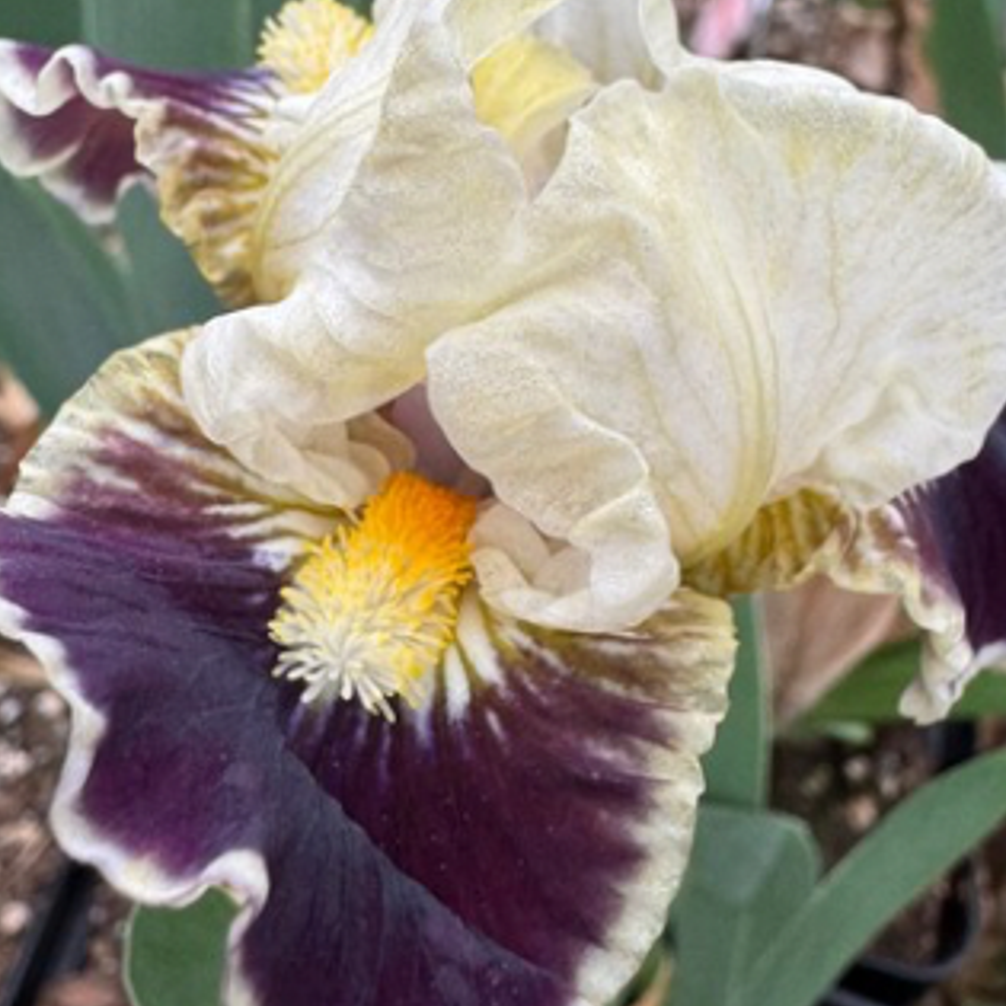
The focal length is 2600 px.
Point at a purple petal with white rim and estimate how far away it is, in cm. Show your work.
Pixel: (346, 803)
Edge pixels: (20, 490), (602, 1001)
Size in pixels = √((602 − 20)² + (1001 − 490)²) = 774 px
Actual size ≈ 5.4 cm
Depth = focal length × actual size / size in pixels = 2600 × 5.4 / 774 = 18.1 cm
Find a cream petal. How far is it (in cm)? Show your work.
Pixel: (736, 327)
Edge pixels: (480, 538), (991, 167)
Size in pixels = √((991 − 480)² + (538 − 167)²) = 631 px
Actual size ≈ 4.4 cm
Depth = focal length × actual size / size in pixels = 2600 × 4.4 / 631 = 18.1 cm
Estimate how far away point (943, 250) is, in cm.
18.1
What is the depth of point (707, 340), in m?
0.180
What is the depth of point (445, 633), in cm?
19.0
